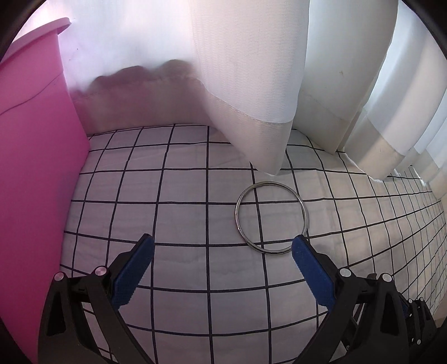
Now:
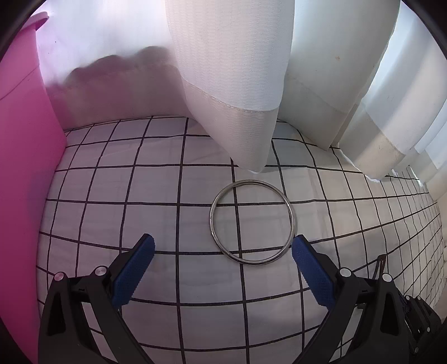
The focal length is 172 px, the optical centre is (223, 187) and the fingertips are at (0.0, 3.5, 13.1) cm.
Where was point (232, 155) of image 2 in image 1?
[251, 160]
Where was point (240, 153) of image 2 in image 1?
[258, 158]
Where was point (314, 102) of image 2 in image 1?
[321, 112]
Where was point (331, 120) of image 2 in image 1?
[336, 128]
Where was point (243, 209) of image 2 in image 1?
[263, 206]
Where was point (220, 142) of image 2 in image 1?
[240, 149]
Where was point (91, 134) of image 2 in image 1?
[115, 139]
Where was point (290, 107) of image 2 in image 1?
[300, 117]
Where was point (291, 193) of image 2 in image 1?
[303, 193]
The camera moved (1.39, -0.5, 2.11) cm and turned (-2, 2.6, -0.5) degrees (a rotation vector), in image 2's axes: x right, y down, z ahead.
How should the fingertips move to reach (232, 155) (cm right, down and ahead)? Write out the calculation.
Same point in image 1: (251, 160)
Lens distortion: too large to triangulate
Estimated depth ≈ 15.3 cm
Right of the camera = (x - centre x) · depth / focal length = (232 - 223) · 15.3 / 172 = 0.8 cm
Down from the camera = (y - centre y) · depth / focal length = (155 - 187) · 15.3 / 172 = -2.8 cm
Offset = (right, down, depth) - fingertips = (0.8, -2.8, 15.3) - (0.0, 3.5, 13.1) = (0.8, -6.3, 2.2) cm
Between the fingers? no
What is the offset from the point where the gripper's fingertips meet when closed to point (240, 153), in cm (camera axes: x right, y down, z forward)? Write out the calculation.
Same point in image 1: (258, 158)
Lens distortion: too large to triangulate
Estimated depth ≈ 14.0 cm
Right of the camera = (x - centre x) · depth / focal length = (240 - 223) · 14.0 / 172 = 1.4 cm
Down from the camera = (y - centre y) · depth / focal length = (153 - 187) · 14.0 / 172 = -2.8 cm
Offset = (right, down, depth) - fingertips = (1.4, -2.8, 14.0) - (0.0, 3.5, 13.1) = (1.4, -6.3, 0.9) cm
Between the fingers? no
